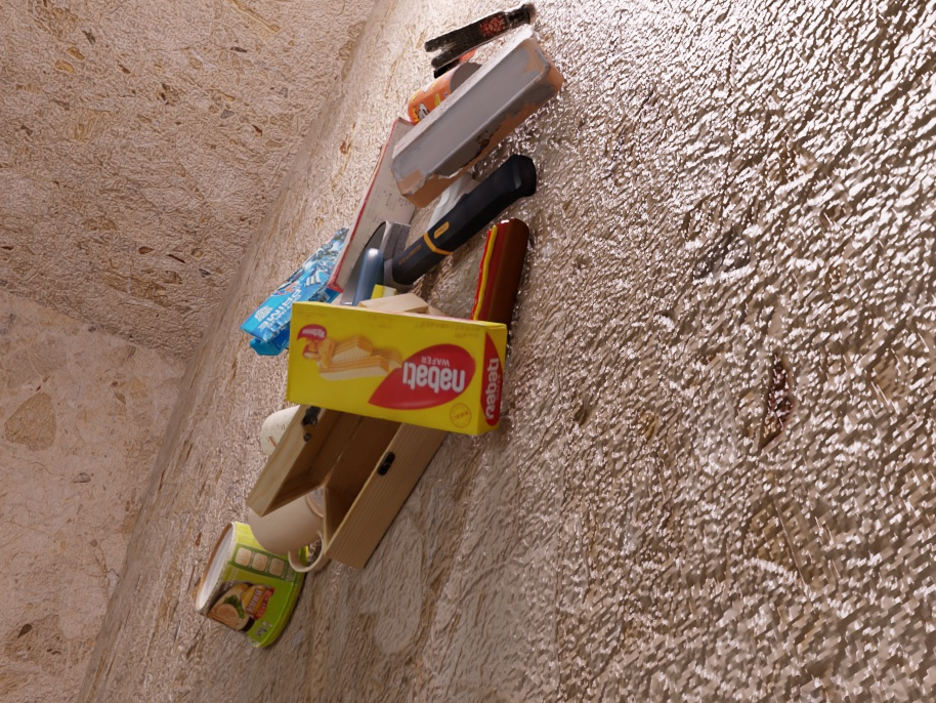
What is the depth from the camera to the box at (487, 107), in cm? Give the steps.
Edge pixels: (398, 190), (546, 56)
Actual size across the line of sight ~ 22.6 cm
Apparent size = sqrt((546 - 398)**2 + (190 - 56)**2) = 200 px
Focal length ~ 940 px
Depth = focal length * actual size / apparent size = 940 * 22.6 / 200 = 106.2 cm
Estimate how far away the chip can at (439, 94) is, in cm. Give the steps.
Edge pixels: (408, 120), (474, 62)
Actual size across the line of sight ~ 12.1 cm
Apparent size = sqrt((474 - 408)**2 + (120 - 62)**2) = 88 px
Depth = focal length * actual size / apparent size = 940 * 12.1 / 88 = 129.2 cm
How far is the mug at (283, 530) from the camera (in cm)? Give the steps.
Edge pixels: (309, 491), (309, 572)
Actual size across the line of sight ~ 9.4 cm
Apparent size = 572 - 491 = 81 px
Depth = focal length * actual size / apparent size = 940 * 9.4 / 81 = 109.1 cm
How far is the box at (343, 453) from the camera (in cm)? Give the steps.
Edge pixels: (426, 302), (269, 551)
Actual size across the line of sight ~ 29.8 cm
Apparent size = sqrt((426 - 269)**2 + (551 - 302)**2) = 294 px
Depth = focal length * actual size / apparent size = 940 * 29.8 / 294 = 95.3 cm
